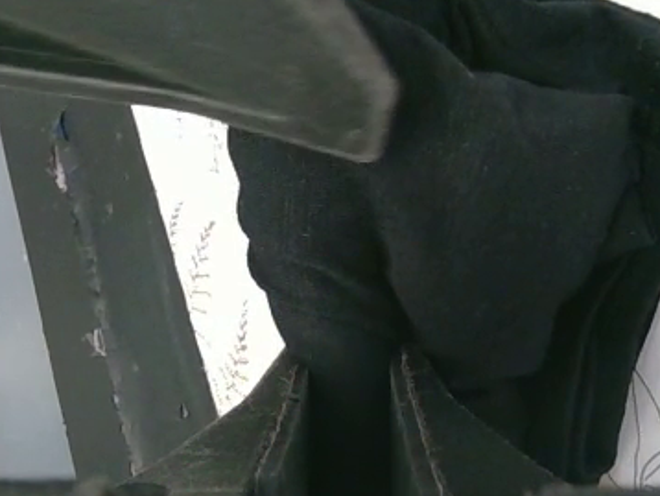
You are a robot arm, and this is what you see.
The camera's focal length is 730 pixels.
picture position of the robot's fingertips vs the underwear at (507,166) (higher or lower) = Lower.
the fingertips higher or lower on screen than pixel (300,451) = Higher.
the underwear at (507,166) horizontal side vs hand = Right.
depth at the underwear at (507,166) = 12 cm.
